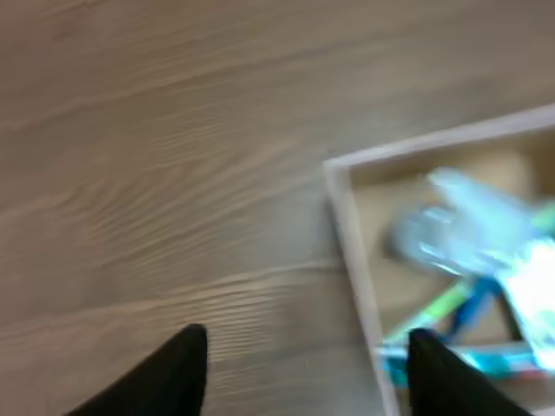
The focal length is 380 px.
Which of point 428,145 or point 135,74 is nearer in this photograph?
point 428,145

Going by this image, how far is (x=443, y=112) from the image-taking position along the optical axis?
1.151ft

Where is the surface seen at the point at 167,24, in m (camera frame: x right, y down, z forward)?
(-0.118, -0.197, 0.414)

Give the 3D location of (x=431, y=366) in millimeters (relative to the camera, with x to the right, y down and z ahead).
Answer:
(32, 33, 74)

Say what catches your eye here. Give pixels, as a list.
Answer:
- box [347,237]

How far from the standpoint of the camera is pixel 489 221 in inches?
6.78

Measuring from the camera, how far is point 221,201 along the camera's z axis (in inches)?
14.59

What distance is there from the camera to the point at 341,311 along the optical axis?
33.5 cm

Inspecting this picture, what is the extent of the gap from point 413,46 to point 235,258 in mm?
274

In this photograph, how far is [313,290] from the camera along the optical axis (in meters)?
0.342

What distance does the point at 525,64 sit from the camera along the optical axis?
34.6 centimetres

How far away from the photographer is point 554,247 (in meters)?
0.287

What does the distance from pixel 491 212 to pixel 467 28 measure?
0.912 ft

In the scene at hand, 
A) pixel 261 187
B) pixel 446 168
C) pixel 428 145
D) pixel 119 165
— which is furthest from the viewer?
pixel 119 165

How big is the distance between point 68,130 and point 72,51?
0.091 m

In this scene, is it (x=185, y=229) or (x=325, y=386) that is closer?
(x=325, y=386)

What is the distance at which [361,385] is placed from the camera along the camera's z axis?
32.2 centimetres

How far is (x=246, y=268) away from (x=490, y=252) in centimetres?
21.7
